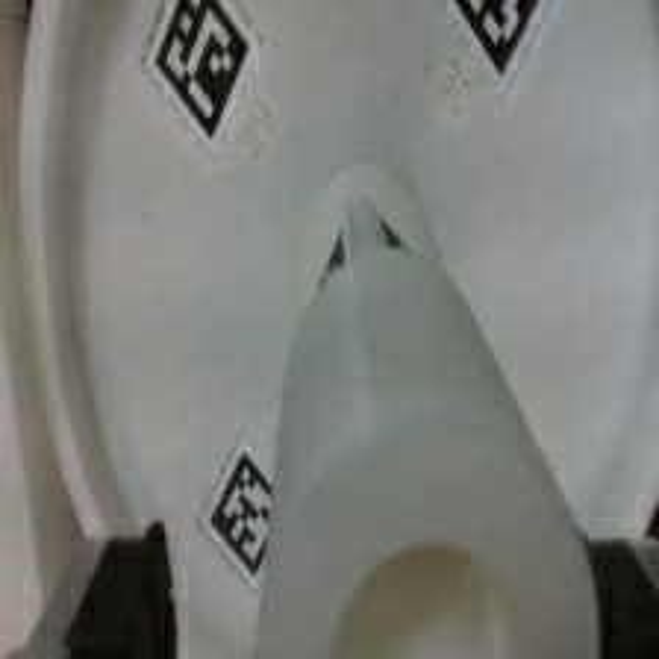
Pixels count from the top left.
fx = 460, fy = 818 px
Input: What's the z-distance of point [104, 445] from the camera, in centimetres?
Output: 16.1 cm
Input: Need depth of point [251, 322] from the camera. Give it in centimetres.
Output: 15.5 cm
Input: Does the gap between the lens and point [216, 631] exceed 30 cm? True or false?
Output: false
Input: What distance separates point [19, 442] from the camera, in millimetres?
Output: 139 mm
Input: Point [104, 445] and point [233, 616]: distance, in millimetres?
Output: 58 mm
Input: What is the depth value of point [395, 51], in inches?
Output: 5.5 in
